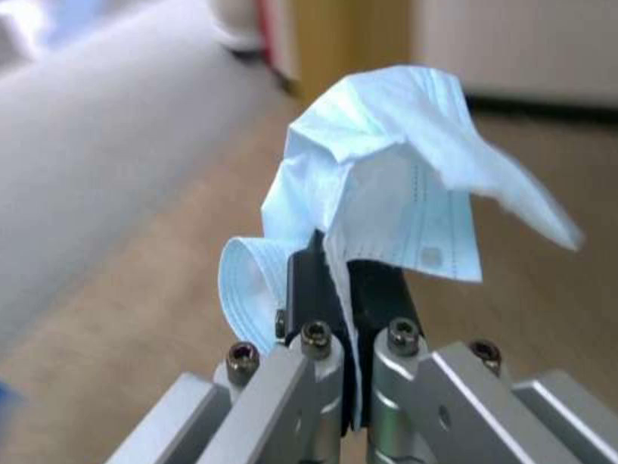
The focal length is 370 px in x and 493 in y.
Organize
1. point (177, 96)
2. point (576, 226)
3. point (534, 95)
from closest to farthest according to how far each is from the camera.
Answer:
1. point (576, 226)
2. point (534, 95)
3. point (177, 96)

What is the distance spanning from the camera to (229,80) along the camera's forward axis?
1.513m

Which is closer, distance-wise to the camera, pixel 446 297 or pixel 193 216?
pixel 446 297

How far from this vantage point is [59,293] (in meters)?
0.817

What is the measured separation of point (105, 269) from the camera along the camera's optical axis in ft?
2.758

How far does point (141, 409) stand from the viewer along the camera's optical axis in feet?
1.922

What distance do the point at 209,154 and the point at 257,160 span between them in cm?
18.2

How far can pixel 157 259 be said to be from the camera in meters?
0.833

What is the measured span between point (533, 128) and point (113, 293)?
3.363ft

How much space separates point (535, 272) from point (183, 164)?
0.926 m

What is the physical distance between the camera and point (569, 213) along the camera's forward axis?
2.308 feet

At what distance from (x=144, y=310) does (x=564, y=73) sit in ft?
3.289

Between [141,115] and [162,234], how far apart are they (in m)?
0.711

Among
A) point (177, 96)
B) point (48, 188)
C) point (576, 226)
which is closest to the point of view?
point (576, 226)

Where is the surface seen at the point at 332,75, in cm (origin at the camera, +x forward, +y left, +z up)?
(46.5, -2.9, 14.8)

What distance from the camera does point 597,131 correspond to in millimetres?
848

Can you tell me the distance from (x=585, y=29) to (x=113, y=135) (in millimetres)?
1431

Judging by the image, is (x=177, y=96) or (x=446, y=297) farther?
(x=177, y=96)

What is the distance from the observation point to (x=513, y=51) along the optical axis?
87.9 cm

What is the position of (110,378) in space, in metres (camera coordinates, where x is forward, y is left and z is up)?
(0.636, 0.352, -0.196)

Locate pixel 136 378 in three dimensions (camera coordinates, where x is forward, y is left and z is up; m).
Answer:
(0.630, 0.303, -0.192)

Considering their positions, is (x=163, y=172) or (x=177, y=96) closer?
(x=163, y=172)

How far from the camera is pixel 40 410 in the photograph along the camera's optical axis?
0.618m
